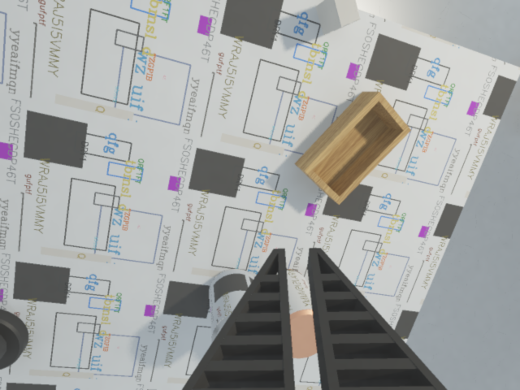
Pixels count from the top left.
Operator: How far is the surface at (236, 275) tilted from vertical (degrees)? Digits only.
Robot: 0
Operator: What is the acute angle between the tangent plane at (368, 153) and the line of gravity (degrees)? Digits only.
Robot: 1
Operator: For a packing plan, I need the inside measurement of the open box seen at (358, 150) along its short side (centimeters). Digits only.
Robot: 5.4
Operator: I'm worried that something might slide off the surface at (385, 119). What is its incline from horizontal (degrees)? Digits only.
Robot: 89
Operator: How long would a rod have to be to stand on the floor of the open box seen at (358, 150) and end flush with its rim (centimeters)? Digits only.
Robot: 3.9
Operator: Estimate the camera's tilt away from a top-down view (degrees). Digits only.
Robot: 20
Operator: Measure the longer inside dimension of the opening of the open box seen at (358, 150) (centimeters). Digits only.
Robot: 11.8
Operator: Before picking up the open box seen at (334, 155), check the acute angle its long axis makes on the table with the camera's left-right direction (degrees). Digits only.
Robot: 46
